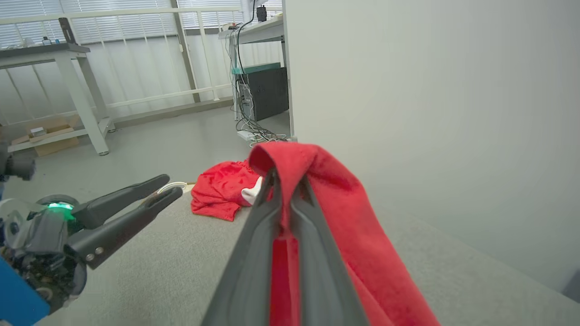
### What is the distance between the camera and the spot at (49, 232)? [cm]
Looks like 15.3cm.

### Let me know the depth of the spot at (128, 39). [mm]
I'd estimate 2267mm.

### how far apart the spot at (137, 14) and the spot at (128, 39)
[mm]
Just about 267mm.

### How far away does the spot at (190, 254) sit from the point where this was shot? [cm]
Its depth is about 32.8cm.

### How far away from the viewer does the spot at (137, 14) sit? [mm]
2225mm or so.

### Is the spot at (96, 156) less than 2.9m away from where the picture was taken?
Yes

